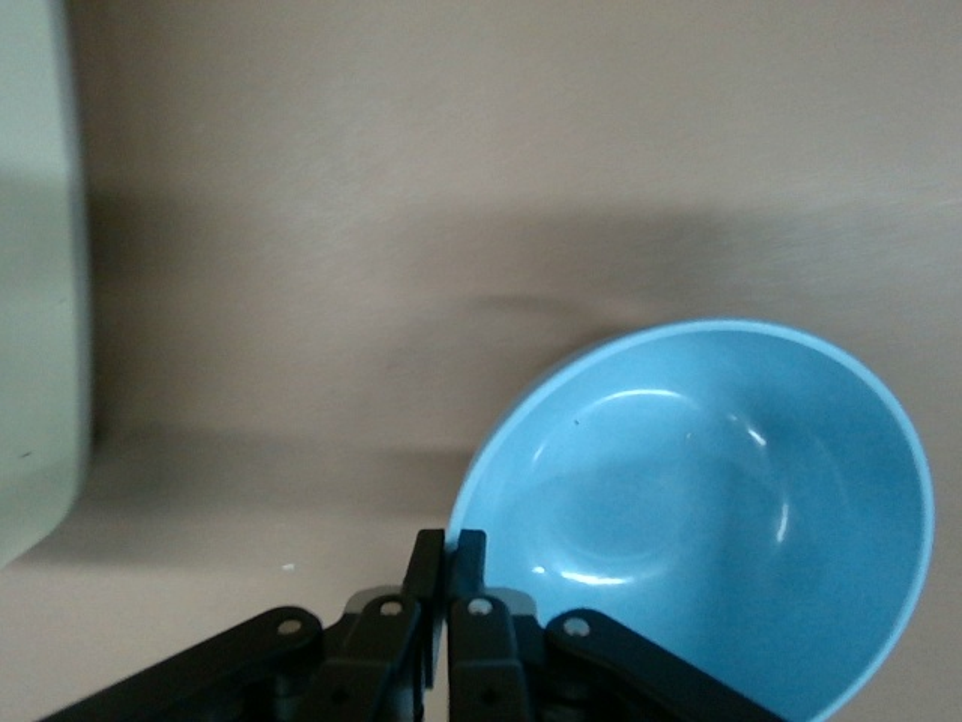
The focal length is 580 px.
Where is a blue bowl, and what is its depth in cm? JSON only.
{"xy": [710, 482], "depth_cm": 19.9}
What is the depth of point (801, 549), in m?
0.186
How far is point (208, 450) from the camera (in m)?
0.214
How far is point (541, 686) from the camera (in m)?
0.109
